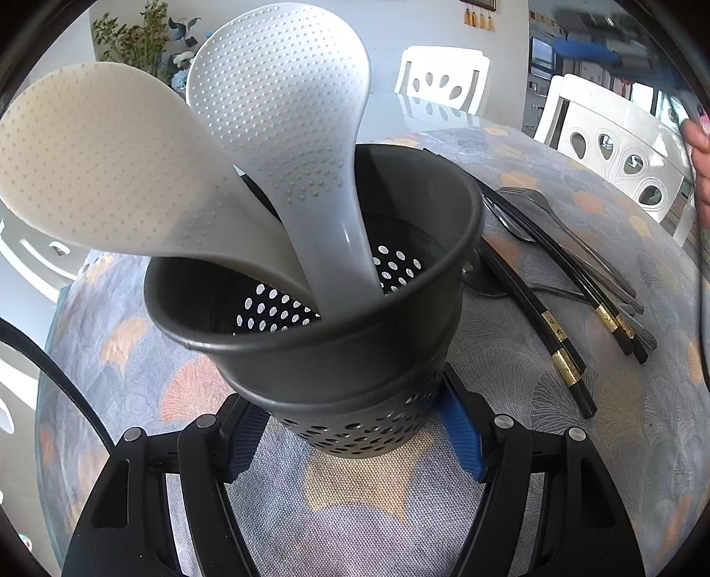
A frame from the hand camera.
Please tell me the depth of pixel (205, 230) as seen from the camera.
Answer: 5.4 cm.
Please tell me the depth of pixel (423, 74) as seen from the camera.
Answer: 62.6 cm.
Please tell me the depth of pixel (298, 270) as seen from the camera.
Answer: 7.2 cm.
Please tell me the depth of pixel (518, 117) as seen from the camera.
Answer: 117.6 cm.
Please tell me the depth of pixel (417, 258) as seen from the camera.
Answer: 9.4 cm.
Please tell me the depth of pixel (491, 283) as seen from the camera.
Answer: 14.8 cm.
